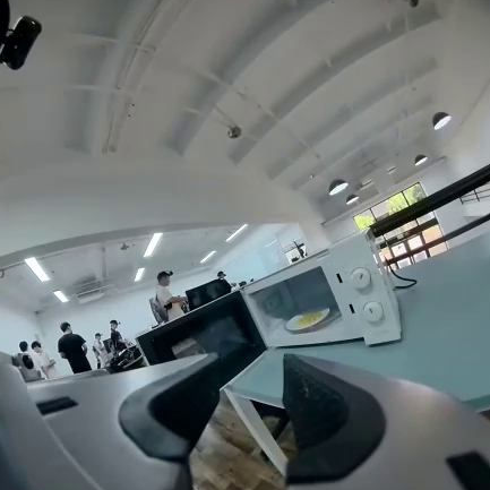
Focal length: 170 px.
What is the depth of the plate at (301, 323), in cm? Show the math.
Real span ≈ 14.7 cm
Edges: (285, 327), (328, 315)
Span in pixels = √((328 − 285)² + (327 − 315)²) = 45 px
Depth = focal length × real span / span in pixels = 170 × 14.7 / 45 = 55.5 cm
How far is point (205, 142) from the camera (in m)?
2.654
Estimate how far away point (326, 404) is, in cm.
5.6
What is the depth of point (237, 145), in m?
3.145
